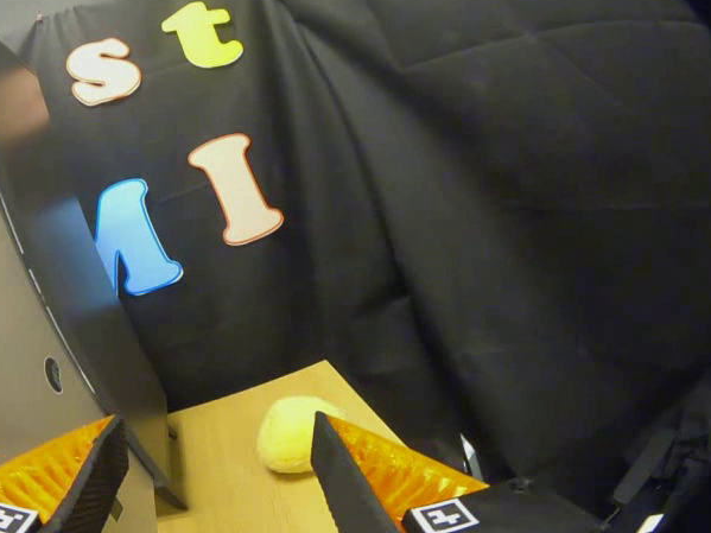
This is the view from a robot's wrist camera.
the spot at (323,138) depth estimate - 892 millimetres
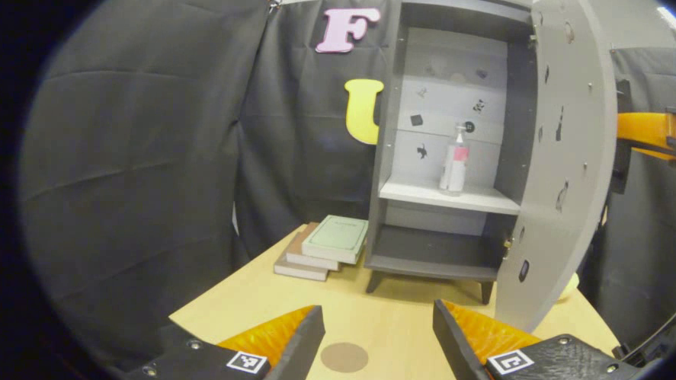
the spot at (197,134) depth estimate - 904 millimetres
